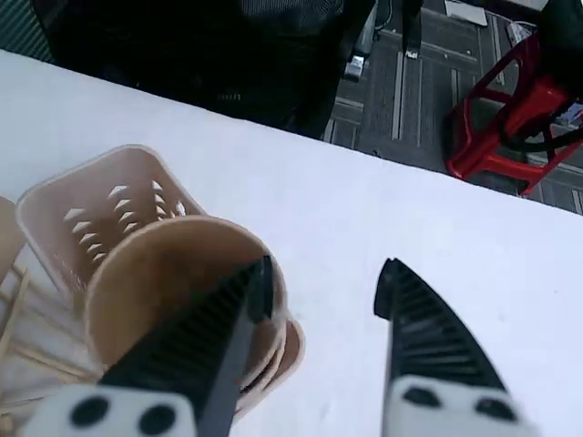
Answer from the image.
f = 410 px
(1) Where along the depth axis is pixel (546,123), counting from the camera? In centimeters, please. Round it.
Solution: Close to 129 cm.
(2) I want to know how far pixel (319,283) is from the camera. In centimeters, please. Round it.
Solution: Estimated at 38 cm.
(3) Compute the depth of pixel (379,36) in camera coordinates. In centimeters, please. Round it.
Solution: It's 177 cm away.
(4) In three-dimensional space, how far apart are pixel (546,123) and pixel (379,36)? In centimeters, please. Round it.
Solution: approx 80 cm
